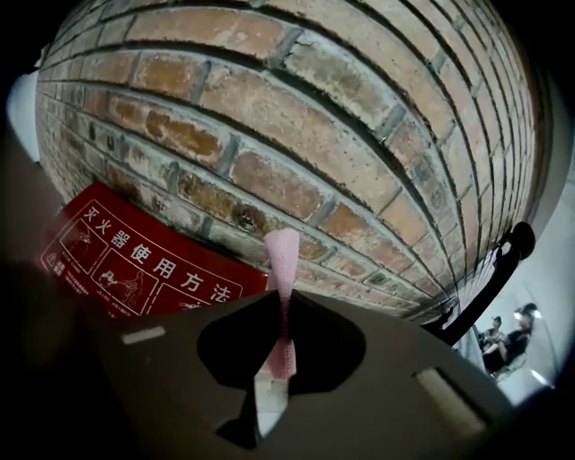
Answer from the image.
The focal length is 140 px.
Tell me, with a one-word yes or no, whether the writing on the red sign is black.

No

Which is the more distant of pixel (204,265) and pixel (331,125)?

Pixel (204,265), by depth.

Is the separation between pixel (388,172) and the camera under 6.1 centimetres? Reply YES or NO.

NO

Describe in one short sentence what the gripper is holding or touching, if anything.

The gripper is holding a thin pink piece of what looks like cloth between its black fingers.

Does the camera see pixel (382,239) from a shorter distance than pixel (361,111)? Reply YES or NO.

NO

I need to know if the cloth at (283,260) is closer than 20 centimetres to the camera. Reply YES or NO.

YES

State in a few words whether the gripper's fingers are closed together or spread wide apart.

Closed together

